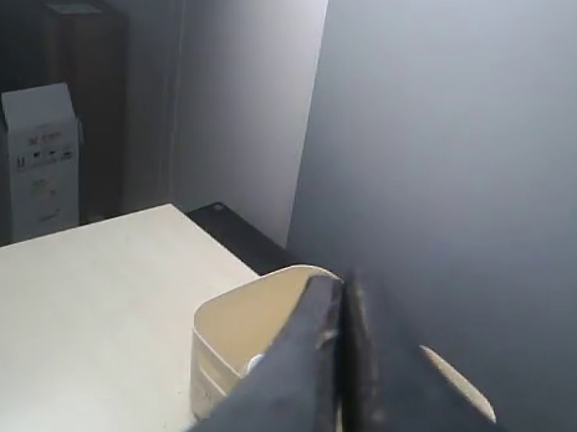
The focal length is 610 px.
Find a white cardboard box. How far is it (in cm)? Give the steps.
Position in the image: (39, 162)
Opposite edges: (8, 164), (79, 159)
Apparent size = √((79 - 8)² + (164 - 159)²) = 71 px
True size ≈ 21.9 cm
Depth = focal length · true size / apparent size = 610 · 21.9 / 71 = 188.2 cm
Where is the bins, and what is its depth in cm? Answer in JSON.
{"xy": [231, 317], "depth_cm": 89.0}
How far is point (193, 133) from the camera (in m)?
1.834
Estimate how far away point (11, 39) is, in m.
2.123
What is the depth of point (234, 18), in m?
1.587
